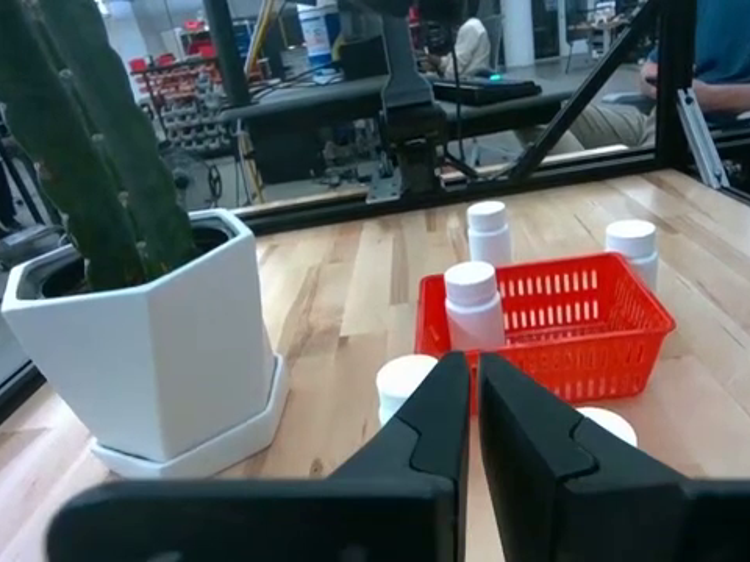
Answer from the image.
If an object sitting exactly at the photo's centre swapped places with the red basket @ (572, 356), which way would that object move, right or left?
Right.
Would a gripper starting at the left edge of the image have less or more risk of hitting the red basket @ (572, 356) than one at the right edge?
Less.
